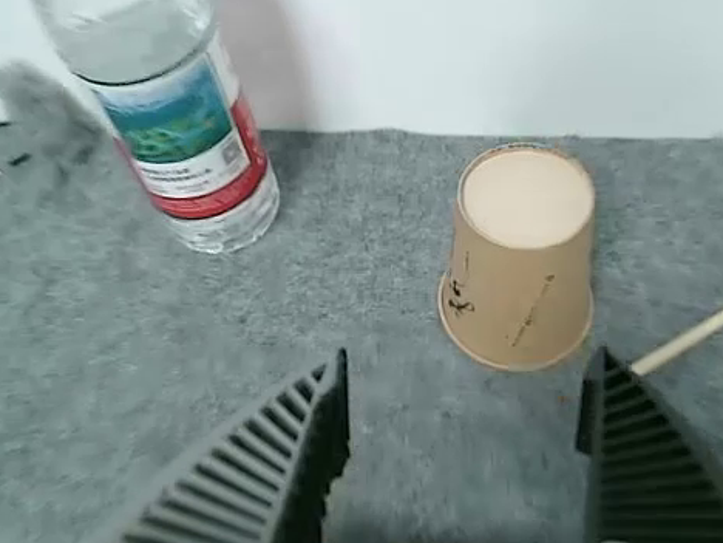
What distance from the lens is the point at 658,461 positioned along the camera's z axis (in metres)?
0.092

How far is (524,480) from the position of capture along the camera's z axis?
11.61 inches

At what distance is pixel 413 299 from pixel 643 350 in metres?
0.111

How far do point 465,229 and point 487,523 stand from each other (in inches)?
4.78

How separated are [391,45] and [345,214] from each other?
9.3cm

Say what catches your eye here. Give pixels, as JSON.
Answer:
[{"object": "clear plastic water bottle", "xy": [149, 62]}]

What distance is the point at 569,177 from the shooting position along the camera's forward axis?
10.63 inches

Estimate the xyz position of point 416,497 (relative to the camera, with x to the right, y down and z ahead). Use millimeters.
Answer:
(23, 95, 298)

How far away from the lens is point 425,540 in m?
0.289

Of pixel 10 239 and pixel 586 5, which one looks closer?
pixel 586 5

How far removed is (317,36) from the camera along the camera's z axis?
1.194 feet

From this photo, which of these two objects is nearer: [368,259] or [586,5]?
[586,5]

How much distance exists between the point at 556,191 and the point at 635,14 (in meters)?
0.121

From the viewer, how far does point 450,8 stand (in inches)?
13.28

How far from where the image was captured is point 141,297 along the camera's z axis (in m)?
0.374

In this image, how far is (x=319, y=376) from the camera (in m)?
0.119

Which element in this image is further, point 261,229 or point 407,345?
point 261,229

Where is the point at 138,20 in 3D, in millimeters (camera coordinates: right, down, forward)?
(-85, -95, 269)
